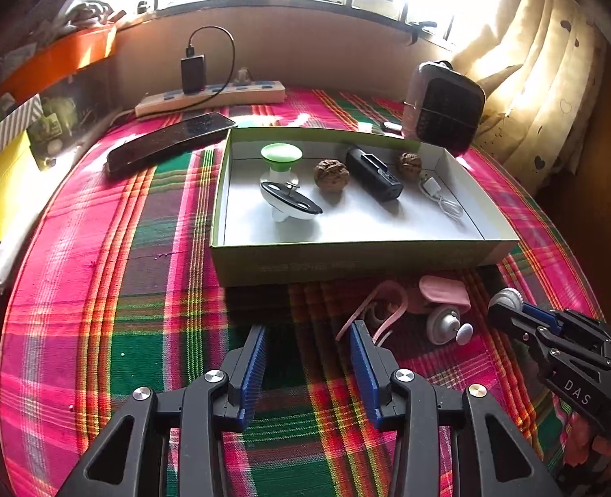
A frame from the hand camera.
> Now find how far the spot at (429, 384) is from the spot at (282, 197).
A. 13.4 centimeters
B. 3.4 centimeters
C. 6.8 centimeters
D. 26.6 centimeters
A.
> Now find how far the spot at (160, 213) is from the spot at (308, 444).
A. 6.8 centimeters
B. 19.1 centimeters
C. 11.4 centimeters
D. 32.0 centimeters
B.
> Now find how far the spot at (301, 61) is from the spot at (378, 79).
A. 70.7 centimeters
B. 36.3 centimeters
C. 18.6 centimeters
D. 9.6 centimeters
C.
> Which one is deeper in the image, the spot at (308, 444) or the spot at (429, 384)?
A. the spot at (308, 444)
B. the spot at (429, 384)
A.
